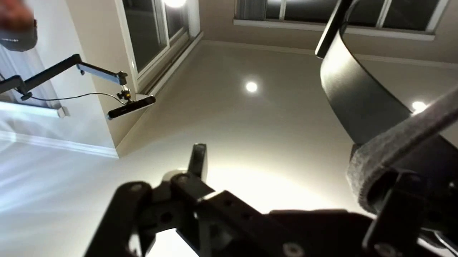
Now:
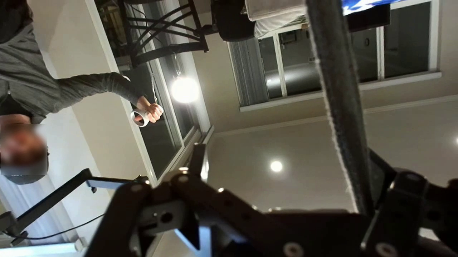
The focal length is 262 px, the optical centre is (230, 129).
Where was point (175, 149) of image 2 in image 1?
[160, 47]
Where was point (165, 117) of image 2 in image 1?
[154, 10]
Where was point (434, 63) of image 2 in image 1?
[433, 24]
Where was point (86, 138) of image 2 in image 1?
[72, 17]
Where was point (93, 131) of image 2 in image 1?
[80, 11]
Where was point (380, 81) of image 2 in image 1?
[376, 29]
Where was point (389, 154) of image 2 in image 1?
hidden
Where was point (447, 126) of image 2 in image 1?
[412, 88]
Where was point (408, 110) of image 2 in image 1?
[389, 65]
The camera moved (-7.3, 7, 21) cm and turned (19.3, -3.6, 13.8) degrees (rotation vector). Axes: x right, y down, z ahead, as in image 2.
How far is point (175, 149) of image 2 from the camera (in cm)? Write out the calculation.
Same point in image 1: (160, 47)
Lens distortion: small
Without the rotation = (160, 47) rotated by (-19.3, 3.6, -13.8) degrees = (173, 153)
Shift in y = 153 − 149 = 4 px, too small to triangulate
Estimated depth ≈ 327.2 cm
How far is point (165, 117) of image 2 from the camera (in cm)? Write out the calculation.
Same point in image 1: (154, 10)
Lens distortion: small
Without the rotation = (154, 10) rotated by (-19.3, 3.6, -13.8) degrees = (163, 123)
Shift in y = 123 − 117 = 6 px, too small to triangulate
Estimated depth ≈ 310.5 cm
